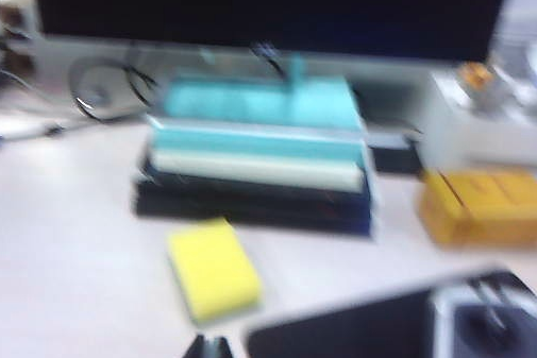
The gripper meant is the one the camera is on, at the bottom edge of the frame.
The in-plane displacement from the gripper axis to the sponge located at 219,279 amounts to 31mm left and 262mm down.
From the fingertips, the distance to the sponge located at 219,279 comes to 392mm.
